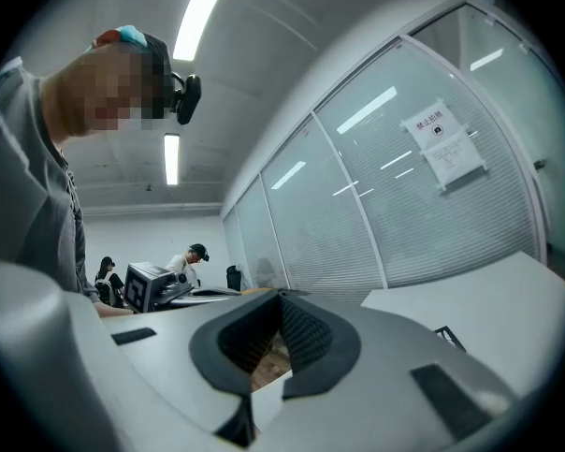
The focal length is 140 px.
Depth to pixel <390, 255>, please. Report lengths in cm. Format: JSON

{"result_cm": 81.7}

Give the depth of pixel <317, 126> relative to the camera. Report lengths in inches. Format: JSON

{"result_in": 45.0}

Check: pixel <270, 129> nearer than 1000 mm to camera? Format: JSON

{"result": false}

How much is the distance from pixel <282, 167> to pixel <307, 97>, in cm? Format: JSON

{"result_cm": 82.6}

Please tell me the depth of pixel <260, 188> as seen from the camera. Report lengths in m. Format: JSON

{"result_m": 2.010}

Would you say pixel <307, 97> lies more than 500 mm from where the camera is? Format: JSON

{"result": true}

